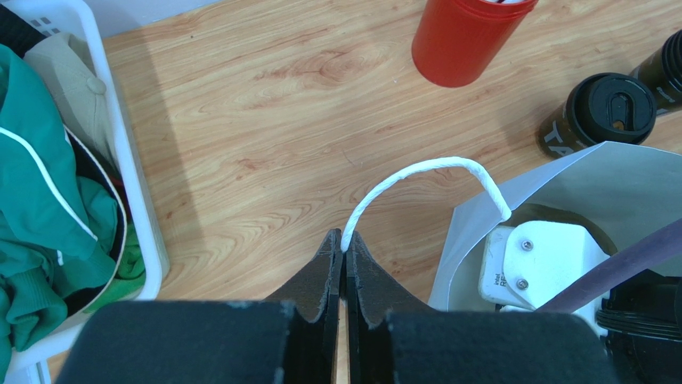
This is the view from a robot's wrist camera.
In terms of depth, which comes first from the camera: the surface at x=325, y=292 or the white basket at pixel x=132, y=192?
surface at x=325, y=292

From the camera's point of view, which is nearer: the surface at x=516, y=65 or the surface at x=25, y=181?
surface at x=25, y=181

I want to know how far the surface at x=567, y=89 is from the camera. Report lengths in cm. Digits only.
47.2

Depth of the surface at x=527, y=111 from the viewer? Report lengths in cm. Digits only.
46.4

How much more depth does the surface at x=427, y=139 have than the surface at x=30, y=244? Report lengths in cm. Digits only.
16.8

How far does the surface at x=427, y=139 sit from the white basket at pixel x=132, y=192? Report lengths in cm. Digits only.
34.2

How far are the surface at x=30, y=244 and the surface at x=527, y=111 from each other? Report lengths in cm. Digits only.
56.0

